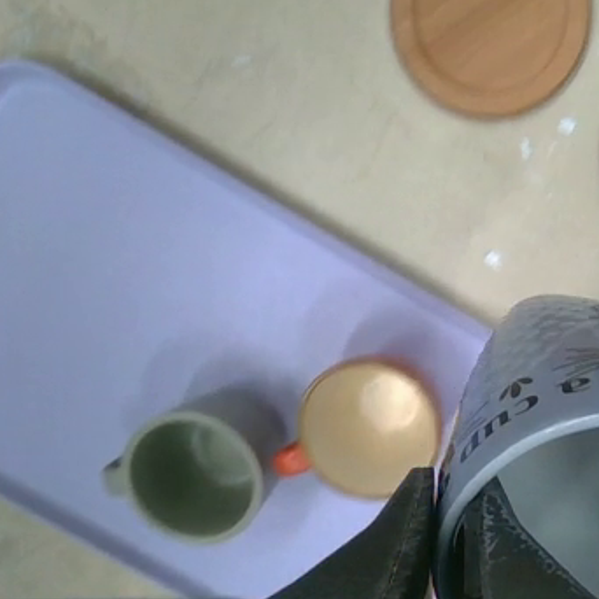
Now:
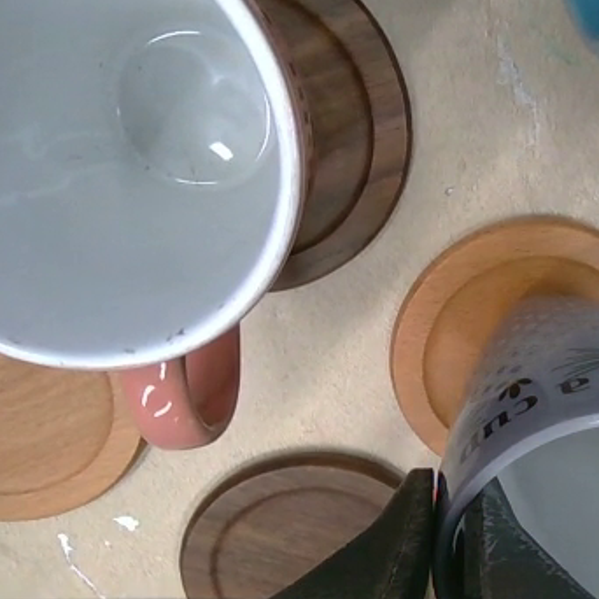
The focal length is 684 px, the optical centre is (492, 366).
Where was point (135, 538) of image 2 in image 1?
[572, 139]
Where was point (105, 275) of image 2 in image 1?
out of view
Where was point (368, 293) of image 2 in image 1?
out of view
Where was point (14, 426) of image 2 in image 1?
[505, 39]
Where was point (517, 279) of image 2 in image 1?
out of view
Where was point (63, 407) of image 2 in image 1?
[536, 18]
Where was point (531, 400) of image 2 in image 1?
moved
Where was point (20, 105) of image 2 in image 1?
out of view
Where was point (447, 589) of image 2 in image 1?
on the gripper
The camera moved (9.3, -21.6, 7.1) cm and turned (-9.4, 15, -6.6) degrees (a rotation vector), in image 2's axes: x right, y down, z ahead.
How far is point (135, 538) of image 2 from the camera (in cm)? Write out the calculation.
Match in image 1: (572, 139)
Lens distortion: small
Without the rotation = (572, 139) rotated by (9.4, -15, 6.6) degrees = (426, 7)
Shift in y = 7 - 538 = -531 px
Pixels from centre = 7 - 366 = -359 px
Depth = (focal length × move down - pixels from centre × move ahead) / shift = (684 × (-21.6) - (-359) × 7.1) / (-531) = (-14774.4 - (-2548.9)) / (-531) = -12225.5 / (-531) = 23.0 cm
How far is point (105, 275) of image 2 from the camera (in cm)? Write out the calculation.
Match in image 1: out of view, so can't triangulate
Depth ≈ 12.3 cm
